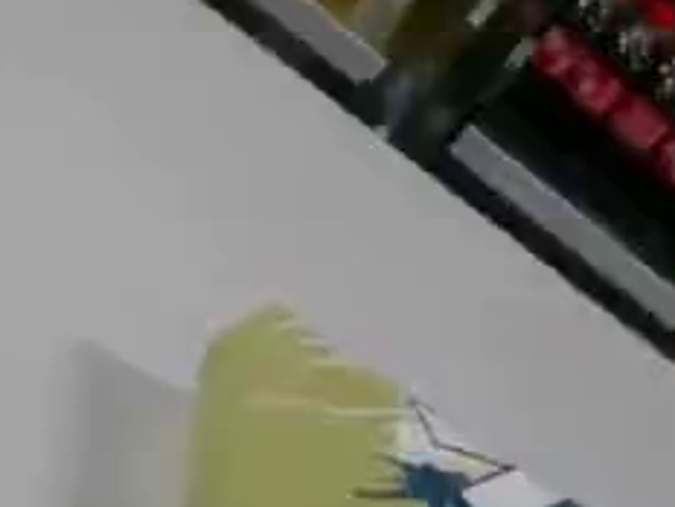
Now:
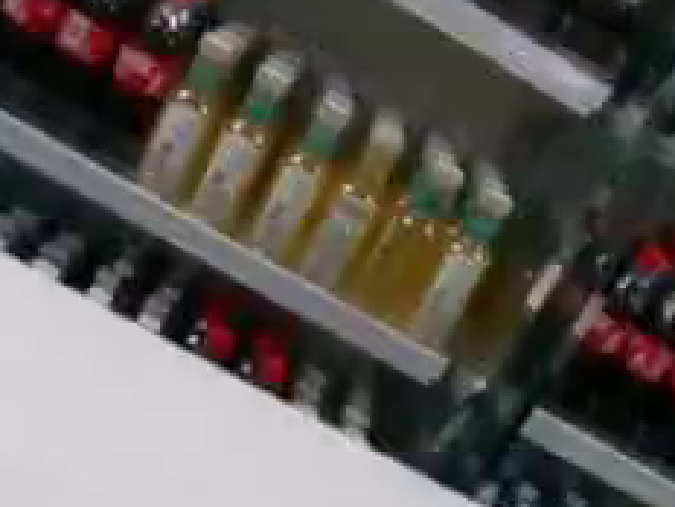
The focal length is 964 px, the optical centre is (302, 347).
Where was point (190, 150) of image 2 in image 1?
out of view
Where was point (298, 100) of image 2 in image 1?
out of view
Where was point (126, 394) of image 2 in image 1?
out of view
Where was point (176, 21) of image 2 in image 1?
out of view
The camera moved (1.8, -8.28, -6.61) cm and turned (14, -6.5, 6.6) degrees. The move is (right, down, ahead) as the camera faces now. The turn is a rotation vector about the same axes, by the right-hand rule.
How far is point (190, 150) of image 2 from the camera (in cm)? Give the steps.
Match in image 1: out of view, so can't triangulate
Estimated depth ≈ 110.8 cm
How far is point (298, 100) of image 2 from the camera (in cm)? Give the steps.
Match in image 1: out of view, so can't triangulate
Estimated depth ≈ 112.5 cm
